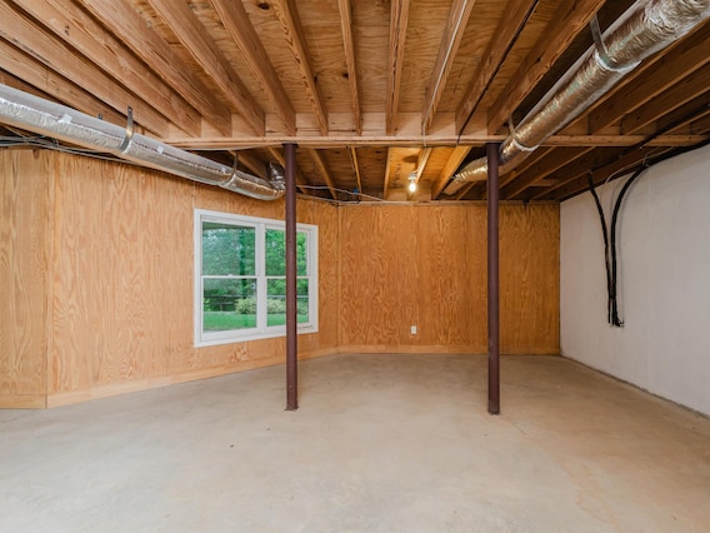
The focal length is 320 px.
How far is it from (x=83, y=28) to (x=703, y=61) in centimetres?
354

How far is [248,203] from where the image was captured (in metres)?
4.28

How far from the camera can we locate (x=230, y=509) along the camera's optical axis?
5.64 ft

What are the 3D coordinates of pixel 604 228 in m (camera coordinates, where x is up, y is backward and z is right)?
(0.47, -3.84, 3.07)

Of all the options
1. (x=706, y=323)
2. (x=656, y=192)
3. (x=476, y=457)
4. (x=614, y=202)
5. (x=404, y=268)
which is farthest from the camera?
(x=404, y=268)

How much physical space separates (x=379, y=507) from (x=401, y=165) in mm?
3523

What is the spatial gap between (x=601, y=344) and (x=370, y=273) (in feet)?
10.6

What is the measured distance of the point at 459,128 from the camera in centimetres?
282

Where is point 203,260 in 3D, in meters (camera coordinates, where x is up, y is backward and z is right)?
(0.07, -4.00, -1.81)

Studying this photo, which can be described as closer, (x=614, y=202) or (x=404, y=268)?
(x=614, y=202)

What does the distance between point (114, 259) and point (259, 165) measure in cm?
184

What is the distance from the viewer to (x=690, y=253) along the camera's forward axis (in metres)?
2.82

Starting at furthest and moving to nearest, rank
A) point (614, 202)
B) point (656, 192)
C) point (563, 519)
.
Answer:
point (614, 202)
point (656, 192)
point (563, 519)

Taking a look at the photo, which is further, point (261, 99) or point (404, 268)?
point (404, 268)

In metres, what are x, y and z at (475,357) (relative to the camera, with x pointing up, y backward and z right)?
(-1.35, -4.75, 1.81)

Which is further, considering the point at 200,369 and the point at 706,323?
the point at 200,369

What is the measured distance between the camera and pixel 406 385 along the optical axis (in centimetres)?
355

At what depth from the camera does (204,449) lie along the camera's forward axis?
91.2 inches

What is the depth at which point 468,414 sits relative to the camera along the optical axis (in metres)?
2.79

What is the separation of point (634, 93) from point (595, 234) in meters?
2.34

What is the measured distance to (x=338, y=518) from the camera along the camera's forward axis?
64.3 inches

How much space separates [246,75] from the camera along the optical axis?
2.46 m

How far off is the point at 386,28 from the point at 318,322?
3788 mm
